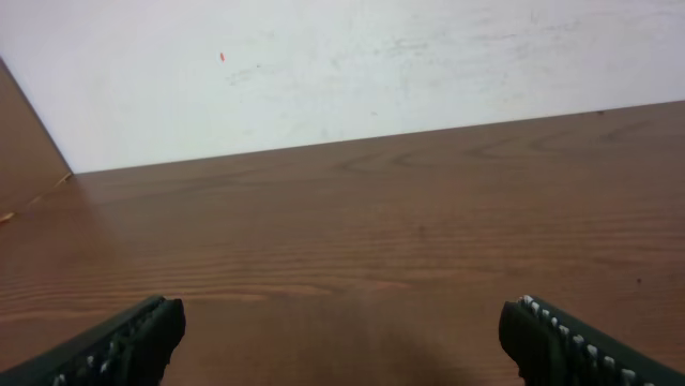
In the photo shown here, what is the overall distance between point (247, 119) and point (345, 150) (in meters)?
0.176

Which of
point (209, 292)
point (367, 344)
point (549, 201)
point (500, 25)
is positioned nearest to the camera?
point (367, 344)

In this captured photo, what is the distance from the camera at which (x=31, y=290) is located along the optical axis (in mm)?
381

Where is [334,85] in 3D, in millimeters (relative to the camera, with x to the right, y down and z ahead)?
(-17, -175, 563)

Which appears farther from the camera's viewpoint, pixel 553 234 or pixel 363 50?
pixel 363 50

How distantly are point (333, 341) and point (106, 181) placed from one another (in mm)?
536

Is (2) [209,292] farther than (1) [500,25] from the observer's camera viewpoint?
No

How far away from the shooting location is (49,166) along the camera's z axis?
604mm

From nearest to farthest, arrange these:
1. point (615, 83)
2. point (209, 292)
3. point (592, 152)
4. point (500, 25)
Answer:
point (209, 292)
point (592, 152)
point (500, 25)
point (615, 83)

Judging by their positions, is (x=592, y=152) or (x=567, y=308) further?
(x=592, y=152)

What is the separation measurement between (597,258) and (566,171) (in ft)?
0.542

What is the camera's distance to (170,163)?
2.070ft

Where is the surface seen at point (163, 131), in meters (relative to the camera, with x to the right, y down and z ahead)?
(-0.318, -0.109, 0.605)

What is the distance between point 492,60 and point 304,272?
0.441 meters

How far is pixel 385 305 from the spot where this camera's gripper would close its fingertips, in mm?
220

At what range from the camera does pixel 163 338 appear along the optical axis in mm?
88

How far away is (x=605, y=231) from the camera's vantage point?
0.343 m

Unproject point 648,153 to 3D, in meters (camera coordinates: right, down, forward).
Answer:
(0.398, -0.052, 0.451)

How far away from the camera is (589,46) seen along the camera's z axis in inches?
20.94

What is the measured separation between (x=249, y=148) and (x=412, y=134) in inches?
11.30

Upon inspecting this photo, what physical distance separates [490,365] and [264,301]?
19.6 cm

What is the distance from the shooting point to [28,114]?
57.6 cm

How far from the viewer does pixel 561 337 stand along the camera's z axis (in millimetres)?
74

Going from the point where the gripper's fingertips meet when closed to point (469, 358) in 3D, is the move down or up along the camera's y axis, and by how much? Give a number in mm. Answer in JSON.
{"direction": "down", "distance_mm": 87}

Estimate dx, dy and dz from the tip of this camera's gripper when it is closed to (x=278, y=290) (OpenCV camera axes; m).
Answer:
(-0.062, 0.059, 0.239)

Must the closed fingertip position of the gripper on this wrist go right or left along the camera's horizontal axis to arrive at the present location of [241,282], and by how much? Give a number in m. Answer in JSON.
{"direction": "left", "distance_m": 0.103}

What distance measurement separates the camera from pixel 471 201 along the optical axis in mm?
414
